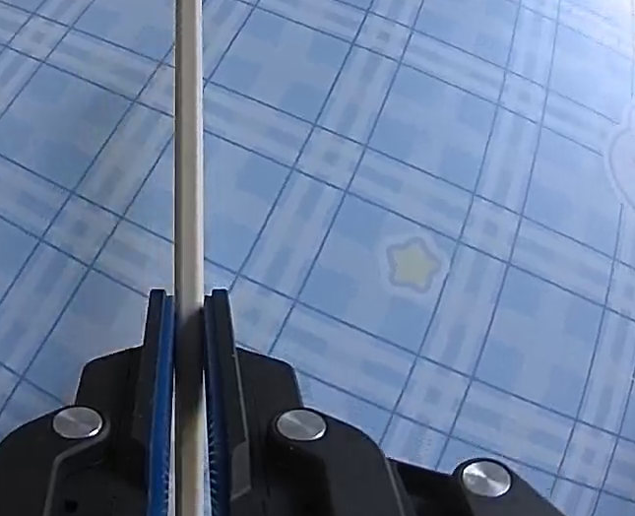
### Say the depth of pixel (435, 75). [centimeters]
18.8 cm

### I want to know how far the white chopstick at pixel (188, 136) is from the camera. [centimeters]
14.2 cm

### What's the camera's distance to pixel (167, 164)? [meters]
0.164 m

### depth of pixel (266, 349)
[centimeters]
15.1 cm

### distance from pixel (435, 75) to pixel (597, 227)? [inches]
2.8 in

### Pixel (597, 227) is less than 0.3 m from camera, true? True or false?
true

